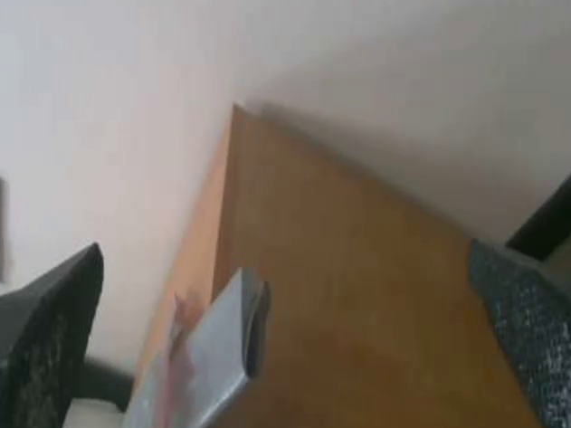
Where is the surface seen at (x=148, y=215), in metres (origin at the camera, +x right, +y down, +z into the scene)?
(-0.183, 0.002, 0.570)

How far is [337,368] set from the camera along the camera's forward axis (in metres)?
0.366

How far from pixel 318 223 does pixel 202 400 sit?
8.80 inches

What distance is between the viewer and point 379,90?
0.490 metres

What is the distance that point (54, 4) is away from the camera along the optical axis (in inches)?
16.94

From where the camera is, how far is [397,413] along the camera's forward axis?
1.227ft

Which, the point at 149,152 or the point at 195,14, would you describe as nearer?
the point at 195,14

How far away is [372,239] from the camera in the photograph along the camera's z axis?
48.8cm

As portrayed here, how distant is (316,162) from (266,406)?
25.0 cm

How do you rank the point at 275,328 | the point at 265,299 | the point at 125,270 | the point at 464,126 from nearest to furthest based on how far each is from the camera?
the point at 265,299 → the point at 275,328 → the point at 464,126 → the point at 125,270

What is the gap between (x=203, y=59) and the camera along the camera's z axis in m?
0.462

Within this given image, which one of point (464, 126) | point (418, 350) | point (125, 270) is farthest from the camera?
point (125, 270)

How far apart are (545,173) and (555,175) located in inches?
0.53

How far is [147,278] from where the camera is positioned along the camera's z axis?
63.0 centimetres

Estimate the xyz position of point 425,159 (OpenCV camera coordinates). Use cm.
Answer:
(16.5, -4.8, 54.3)

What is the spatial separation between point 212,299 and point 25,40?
311 millimetres

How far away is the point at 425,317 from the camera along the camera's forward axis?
463mm

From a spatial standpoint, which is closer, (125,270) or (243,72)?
(243,72)

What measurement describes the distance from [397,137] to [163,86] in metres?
0.270

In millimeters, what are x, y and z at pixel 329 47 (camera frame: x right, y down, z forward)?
(43, -127, 461)

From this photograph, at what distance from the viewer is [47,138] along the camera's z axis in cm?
50.8

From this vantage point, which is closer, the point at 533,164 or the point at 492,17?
the point at 492,17

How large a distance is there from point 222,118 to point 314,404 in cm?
26.9
